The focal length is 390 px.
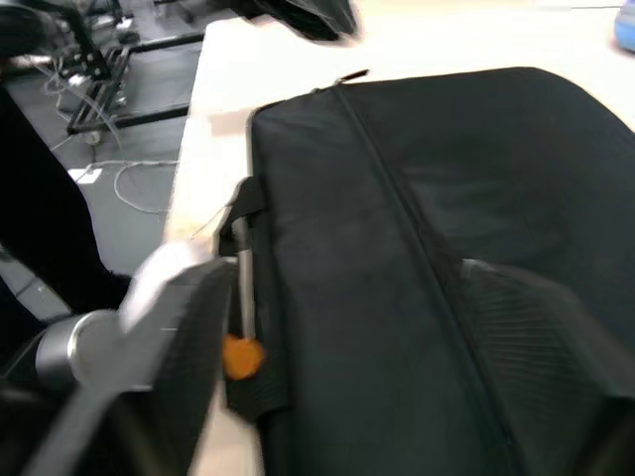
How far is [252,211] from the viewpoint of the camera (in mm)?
272

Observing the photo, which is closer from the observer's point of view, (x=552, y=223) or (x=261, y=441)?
(x=261, y=441)

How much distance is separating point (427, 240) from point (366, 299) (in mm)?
57

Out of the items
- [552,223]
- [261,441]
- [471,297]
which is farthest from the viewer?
[552,223]

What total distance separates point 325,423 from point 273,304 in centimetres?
7.1

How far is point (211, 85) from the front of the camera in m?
0.45

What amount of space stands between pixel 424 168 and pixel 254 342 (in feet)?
0.57

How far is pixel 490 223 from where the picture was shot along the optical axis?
0.817 ft

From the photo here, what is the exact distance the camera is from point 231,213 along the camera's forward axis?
0.894ft

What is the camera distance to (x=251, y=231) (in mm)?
263

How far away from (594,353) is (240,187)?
0.835 feet

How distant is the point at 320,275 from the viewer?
0.23m

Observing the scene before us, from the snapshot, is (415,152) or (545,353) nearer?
(545,353)

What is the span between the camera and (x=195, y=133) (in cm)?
38.5

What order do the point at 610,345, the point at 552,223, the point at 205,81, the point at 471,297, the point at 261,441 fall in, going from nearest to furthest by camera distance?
the point at 610,345
the point at 471,297
the point at 261,441
the point at 552,223
the point at 205,81

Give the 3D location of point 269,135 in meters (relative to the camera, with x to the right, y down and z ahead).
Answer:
(-0.042, -0.085, 0.333)

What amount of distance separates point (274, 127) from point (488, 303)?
0.925 feet

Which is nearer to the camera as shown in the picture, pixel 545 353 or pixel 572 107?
pixel 545 353

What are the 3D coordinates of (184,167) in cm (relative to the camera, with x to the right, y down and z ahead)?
(-12.1, -6.1, 34.9)

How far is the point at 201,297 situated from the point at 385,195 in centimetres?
20.8

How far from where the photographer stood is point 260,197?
281 millimetres

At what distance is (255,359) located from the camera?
20.0cm

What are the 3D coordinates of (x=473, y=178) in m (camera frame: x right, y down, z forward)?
(0.109, -0.040, 0.276)
